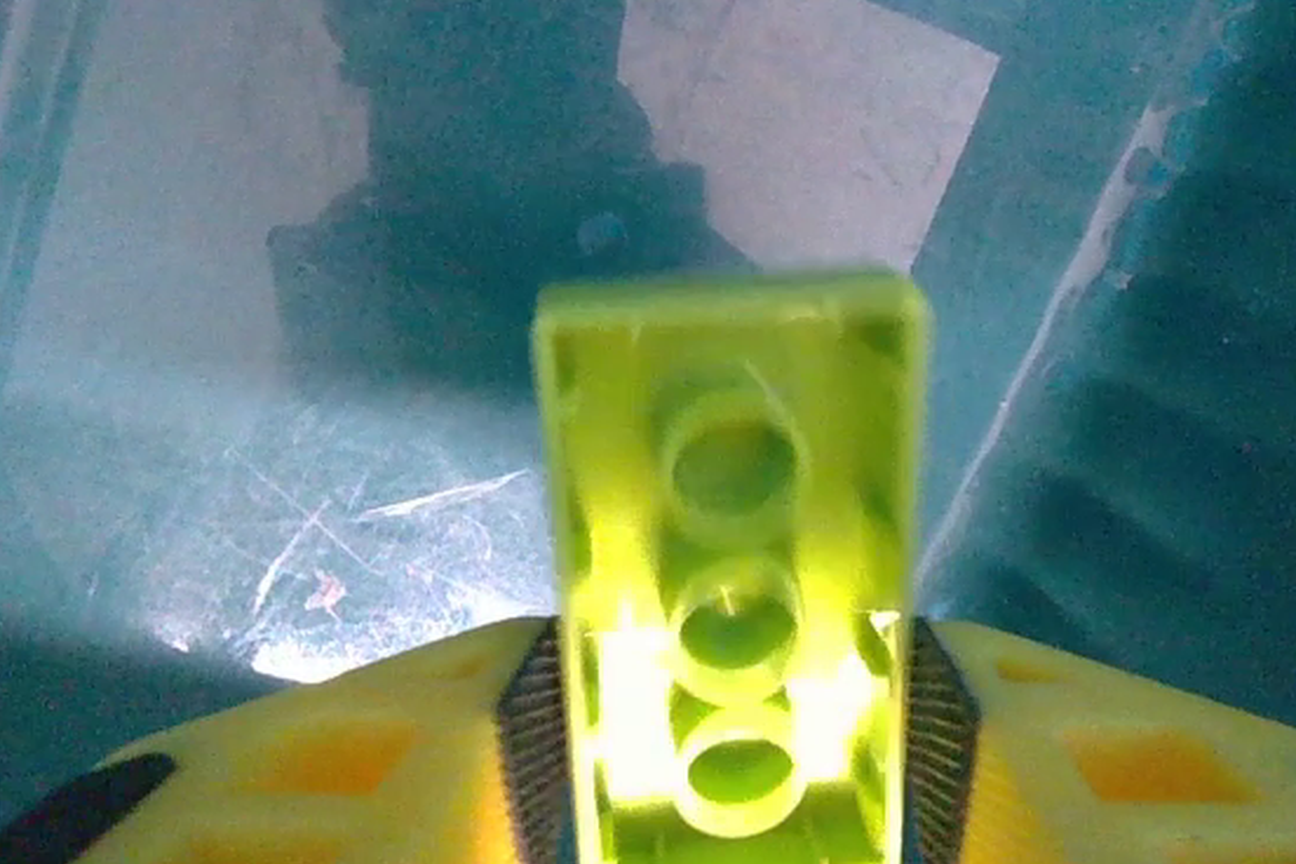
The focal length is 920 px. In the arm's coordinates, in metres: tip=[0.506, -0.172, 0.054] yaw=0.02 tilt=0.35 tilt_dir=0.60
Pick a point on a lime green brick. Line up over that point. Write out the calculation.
Lime green brick: pixel (729, 475)
Where the gripper would land: (737, 665)
Offset right in the picture ≈ -0.002 m
Offset up in the picture ≈ 0.022 m
Picture right, in the arm's axes = (cos(yaw), sin(yaw)) = (cos(0.02), sin(0.02)) = (1.000, 0.020)
Picture up, in the arm's axes = (-sin(yaw), cos(yaw)) = (-0.020, 1.000)
Move = offset right × picture right + offset up × picture up = -0.002 × (1.000, 0.020) + 0.022 × (-0.020, 1.000) = (-0.002, 0.022) m
New position = tip + move = (0.506, -0.172) + (-0.002, 0.022) = (0.504, -0.150) m
Distance to move = √((-0.002)² + 0.022²) = 0.022 m
Lined up to begin with (within 0.02 m)? 0.022 ≥ 0.02, so no
